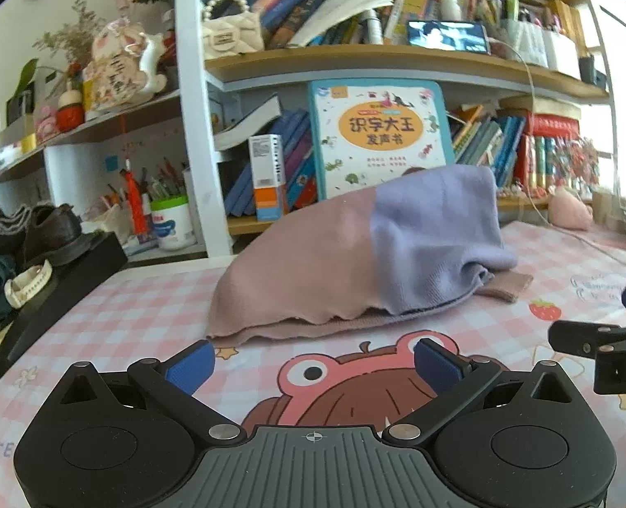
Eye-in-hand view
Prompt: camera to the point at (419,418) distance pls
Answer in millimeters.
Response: 62

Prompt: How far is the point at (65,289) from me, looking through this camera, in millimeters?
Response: 347

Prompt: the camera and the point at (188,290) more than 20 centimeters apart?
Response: Yes

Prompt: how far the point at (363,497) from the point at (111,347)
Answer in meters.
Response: 0.312

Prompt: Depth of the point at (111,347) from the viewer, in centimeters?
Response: 25.7

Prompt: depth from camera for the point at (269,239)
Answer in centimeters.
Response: 35.8

